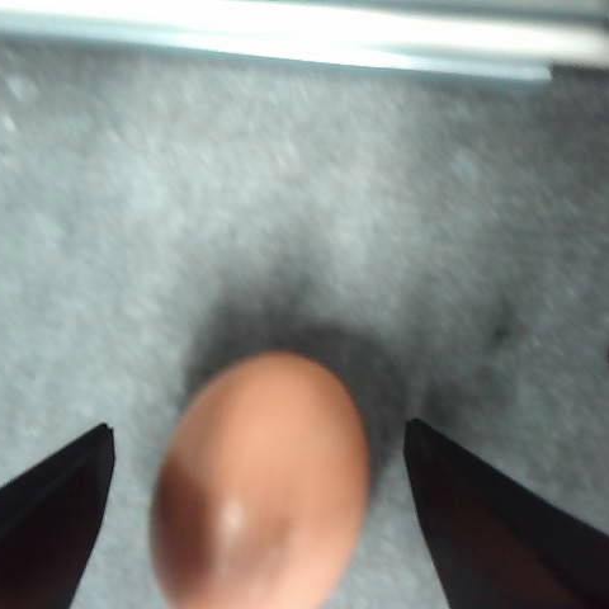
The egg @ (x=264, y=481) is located 1.7 cm from the end effector's fingertips.
